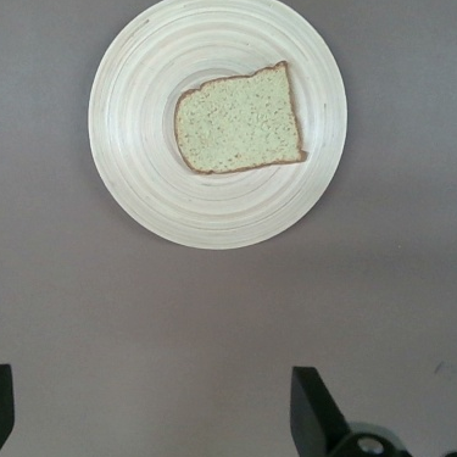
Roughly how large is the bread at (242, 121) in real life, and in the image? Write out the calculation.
True span ≈ 14.2 cm
Opposite edges: (175, 136), (294, 110)
Apparent span = sqrt((294 - 175)^2 + (136 - 110)^2) = 122 px
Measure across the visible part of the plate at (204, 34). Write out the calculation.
True span ≈ 29.8 cm
Opposite edges: (89, 118), (345, 118)
Apparent span = 345 - 89 = 256 px
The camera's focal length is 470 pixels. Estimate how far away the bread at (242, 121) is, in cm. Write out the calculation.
Depth = focal length * true span / apparent span = 470 * 14.2 / 122 = 54.7 cm
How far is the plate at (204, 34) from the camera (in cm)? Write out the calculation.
Depth = focal length * true span / apparent span = 470 * 29.8 / 256 = 54.7 cm
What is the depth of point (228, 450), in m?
0.664
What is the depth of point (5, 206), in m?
0.622
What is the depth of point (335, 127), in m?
0.543
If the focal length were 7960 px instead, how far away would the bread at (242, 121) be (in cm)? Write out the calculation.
Depth = focal length * true span / apparent span = 7960 * 14.2 / 122 = 926.5 cm
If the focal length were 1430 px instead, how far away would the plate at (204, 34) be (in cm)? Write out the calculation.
Depth = focal length * true span / apparent span = 1430 * 29.8 / 256 = 166.5 cm
